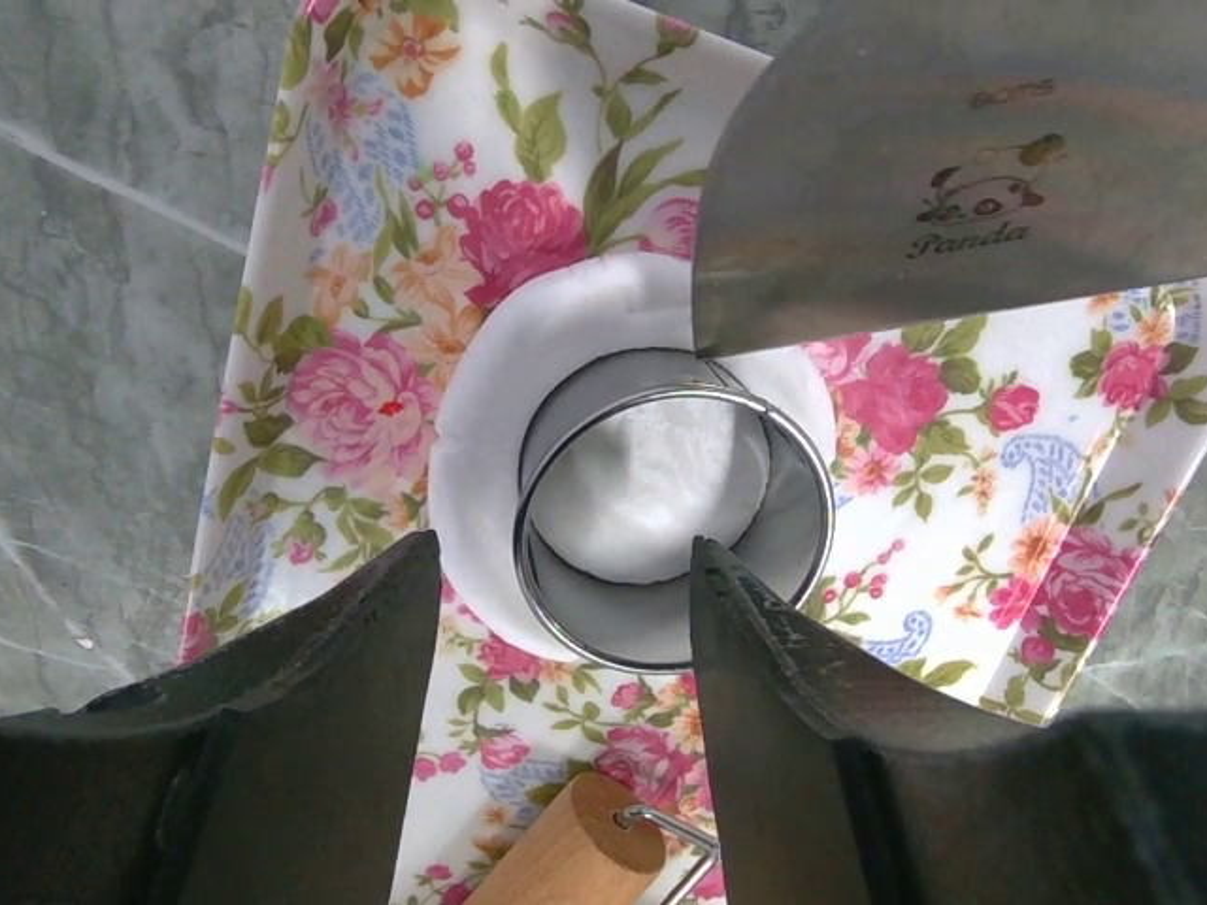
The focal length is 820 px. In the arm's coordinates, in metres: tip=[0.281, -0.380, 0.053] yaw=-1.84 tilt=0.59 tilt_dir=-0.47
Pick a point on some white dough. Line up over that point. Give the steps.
White dough: at (657, 479)
Going straight down, the gripper lands at: (556, 515)
Offset right in the image: about 0.021 m
Offset up in the image: about 0.008 m
Image right, in the arm's axes = (cos(yaw), sin(yaw)) = (cos(-1.84), sin(-1.84)) = (-0.266, -0.964)
Image up, in the arm's axes = (-sin(yaw), cos(yaw)) = (0.964, -0.266)
Move = offset right * image right + offset up * image up = 0.021 * (-0.266, -0.964) + 0.008 * (0.964, -0.266) = (0.002, -0.022) m
Target = tip + move = (0.281, -0.380) + (0.002, -0.022) = (0.283, -0.402) m
Length of the move = sqrt(0.002^2 + (-0.022)^2) = 0.022 m
Lined up to begin with (within 0.02 m)? 0.022 >= 0.02, so no
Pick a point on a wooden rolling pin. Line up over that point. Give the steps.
Wooden rolling pin: at (585, 862)
Going straight down, the gripper lands at: (556, 515)
Offset right in the image: about 0.006 m
Offset up in the image: about -0.085 m
Image right, in the arm's axes = (cos(yaw), sin(yaw)) = (cos(-1.84), sin(-1.84)) = (-0.266, -0.964)
Image up, in the arm's axes = (-sin(yaw), cos(yaw)) = (0.964, -0.266)
Move = offset right * image right + offset up * image up = 0.006 * (-0.266, -0.964) + (-0.085) * (0.964, -0.266) = (-0.084, 0.017) m
Target = tip + move = (0.281, -0.380) + (-0.084, 0.017) = (0.197, -0.363) m
Length of the move = sqrt((-0.084)^2 + 0.017^2) = 0.086 m
Lined up to begin with (within 0.02 m)? 0.086 >= 0.02, so no
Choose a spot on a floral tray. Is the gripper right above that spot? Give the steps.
Floral tray: at (496, 131)
Going straight down, the gripper lands at: (556, 515)
Offset right in the image: about -0.010 m
Offset up in the image: about 0.074 m
Image right, in the arm's axes = (cos(yaw), sin(yaw)) = (cos(-1.84), sin(-1.84)) = (-0.266, -0.964)
Image up, in the arm's axes = (-sin(yaw), cos(yaw)) = (0.964, -0.266)
Move = offset right * image right + offset up * image up = -0.010 * (-0.266, -0.964) + 0.074 * (0.964, -0.266) = (0.074, -0.010) m
Target = tip + move = (0.281, -0.380) + (0.074, -0.010) = (0.355, -0.390) m
Length of the move = sqrt(0.074^2 + (-0.010)^2) = 0.075 m
Lined up (within 0.02 m)? 0.075 >= 0.02, so no
